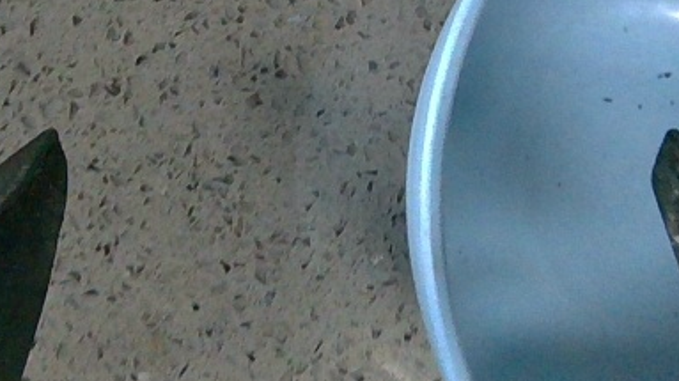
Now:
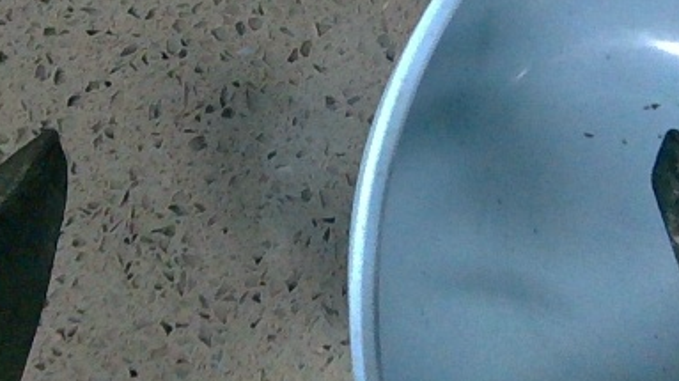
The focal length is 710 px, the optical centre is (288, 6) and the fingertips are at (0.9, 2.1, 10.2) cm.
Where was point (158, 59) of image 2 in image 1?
[218, 24]
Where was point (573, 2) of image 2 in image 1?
out of view
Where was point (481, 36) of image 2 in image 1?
[511, 7]
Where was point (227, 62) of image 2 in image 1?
[280, 28]
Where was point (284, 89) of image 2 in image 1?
[331, 53]
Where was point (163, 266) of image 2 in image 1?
[223, 211]
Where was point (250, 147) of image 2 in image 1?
[301, 106]
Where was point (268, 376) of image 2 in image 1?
[317, 312]
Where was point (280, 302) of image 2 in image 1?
[328, 245]
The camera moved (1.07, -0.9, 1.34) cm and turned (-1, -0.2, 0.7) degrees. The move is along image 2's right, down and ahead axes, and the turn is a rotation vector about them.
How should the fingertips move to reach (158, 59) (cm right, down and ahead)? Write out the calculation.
Same point in image 1: (218, 24)
Lens distortion: small
Corrected for the turn = (218, 24) rotated by (1, 0.2, -0.7) degrees = (221, 12)
Disparity in x = 221 - 158 = 63 px
Pixels from centre = 221 - 288 = -67 px
Depth = (focal length × move right - pixels from centre × move ahead) / disparity = (710 × 1.07 - (-67) × 1.34) / 63 = (759.7 - (-89.78)) / 63 = 849.48 / 63 = 13.5 cm
Right of the camera = (x - centre x) × depth / focal length = (158 - 288) × 13.5 / 710 = -2.5 cm
Down from the camera = (y - centre y) × depth / focal length = (59 - 6) × 13.5 / 710 = 1.0 cm
From the fingertips = (right, down, depth) - fingertips = (-2.5, 1.0, 13.5) - (0.9, 2.1, 10.2) = (-3.4, -1.1, 3.3) cm
Between the fingers? no
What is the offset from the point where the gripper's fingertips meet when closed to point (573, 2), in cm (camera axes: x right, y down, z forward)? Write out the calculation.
Same point in image 1: out of view, so can't triangulate
Depth ≈ 14.1 cm
Right of the camera = (x - centre x) × depth / focal length = (573 - 288) × 14.1 / 710 = 5.7 cm
Down from the camera = (y - centre y) × depth / focal length = (2 - 6) × 14.1 / 710 = -0.1 cm
From the fingertips = (right, down, depth) - fingertips = (5.7, -0.1, 14.1) - (0.9, 2.1, 10.2) = (4.8, -2.2, 3.9) cm
Between the fingers? no
